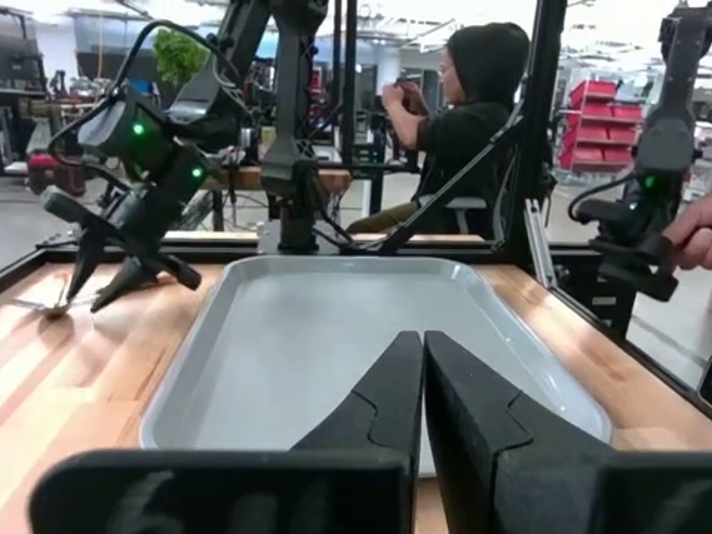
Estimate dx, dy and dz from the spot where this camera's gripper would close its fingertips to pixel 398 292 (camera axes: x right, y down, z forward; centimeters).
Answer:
(4.3, 1.6, 55.2)

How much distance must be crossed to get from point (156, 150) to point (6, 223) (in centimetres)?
412.5

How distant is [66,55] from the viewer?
4.74m

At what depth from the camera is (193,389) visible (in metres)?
0.42

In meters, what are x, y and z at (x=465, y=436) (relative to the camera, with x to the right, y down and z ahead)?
(0.016, 0.025, 0.070)

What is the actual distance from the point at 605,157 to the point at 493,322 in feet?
16.26

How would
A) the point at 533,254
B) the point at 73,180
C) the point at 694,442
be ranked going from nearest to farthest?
1. the point at 694,442
2. the point at 533,254
3. the point at 73,180

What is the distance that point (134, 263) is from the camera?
0.56 metres

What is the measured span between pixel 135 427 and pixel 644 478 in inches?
16.32

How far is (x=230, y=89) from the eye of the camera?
1.825 feet

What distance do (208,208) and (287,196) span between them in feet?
4.93

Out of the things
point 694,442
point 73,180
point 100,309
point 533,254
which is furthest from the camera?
point 73,180

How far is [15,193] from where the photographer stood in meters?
4.75

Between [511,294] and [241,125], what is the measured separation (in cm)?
42.5

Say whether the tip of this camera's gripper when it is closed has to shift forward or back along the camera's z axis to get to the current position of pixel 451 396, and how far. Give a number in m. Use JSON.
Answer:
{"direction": "back", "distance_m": 0.032}

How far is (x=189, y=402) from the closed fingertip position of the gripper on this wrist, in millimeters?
338

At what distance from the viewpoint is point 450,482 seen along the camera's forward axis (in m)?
0.08

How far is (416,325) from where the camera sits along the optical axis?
56.7 centimetres

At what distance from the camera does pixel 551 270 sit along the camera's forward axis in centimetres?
72.2

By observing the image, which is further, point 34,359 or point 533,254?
point 533,254

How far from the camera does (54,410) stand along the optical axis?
15.78 inches

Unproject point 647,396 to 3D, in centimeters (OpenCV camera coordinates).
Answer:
(27.8, 12.4, 43.9)

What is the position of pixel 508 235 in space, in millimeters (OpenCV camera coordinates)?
(256, -53, 794)

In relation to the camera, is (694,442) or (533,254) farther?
(533,254)

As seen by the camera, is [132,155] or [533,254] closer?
[132,155]

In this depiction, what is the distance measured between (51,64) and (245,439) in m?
5.62

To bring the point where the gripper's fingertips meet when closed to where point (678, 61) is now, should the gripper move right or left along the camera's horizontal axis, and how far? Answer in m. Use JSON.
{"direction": "right", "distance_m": 0.333}
